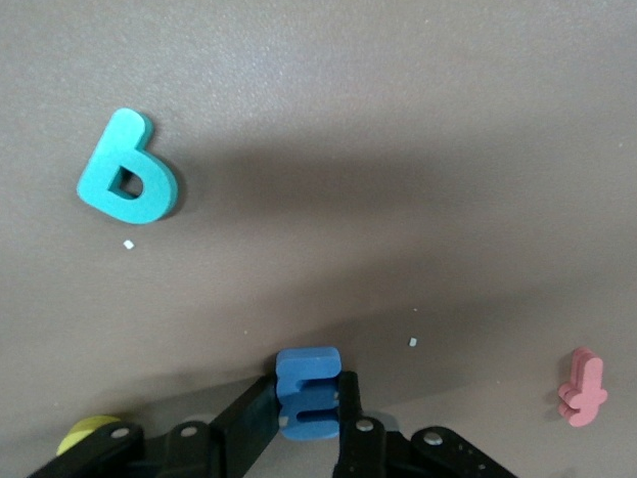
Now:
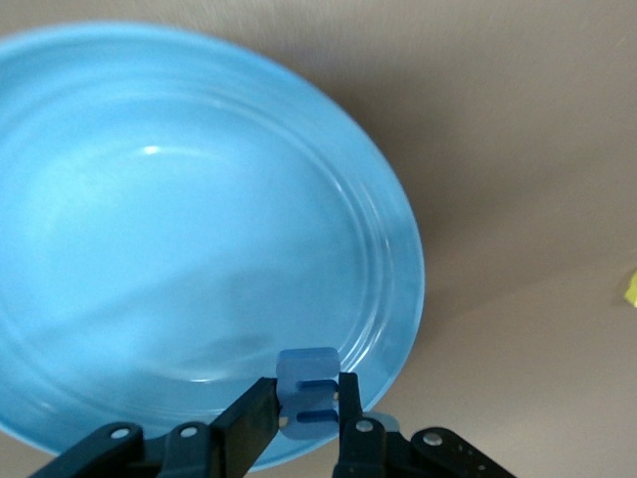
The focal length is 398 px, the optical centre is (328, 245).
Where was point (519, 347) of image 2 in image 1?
out of view
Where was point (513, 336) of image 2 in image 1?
out of view
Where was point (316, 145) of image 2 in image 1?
out of view
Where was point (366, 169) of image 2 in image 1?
out of view
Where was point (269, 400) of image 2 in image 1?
on the gripper
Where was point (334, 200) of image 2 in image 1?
out of view
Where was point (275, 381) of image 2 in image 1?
on the gripper
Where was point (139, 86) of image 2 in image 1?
out of view
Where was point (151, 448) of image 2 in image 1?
on the gripper
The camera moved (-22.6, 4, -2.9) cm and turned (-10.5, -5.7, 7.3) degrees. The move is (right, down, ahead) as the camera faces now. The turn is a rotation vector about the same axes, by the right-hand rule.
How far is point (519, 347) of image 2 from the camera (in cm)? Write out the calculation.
Same point in image 1: out of view, so can't triangulate
Estimated depth ≈ 21.1 cm
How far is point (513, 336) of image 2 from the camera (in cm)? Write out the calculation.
Same point in image 1: out of view, so can't triangulate
Estimated depth ≈ 20.8 cm
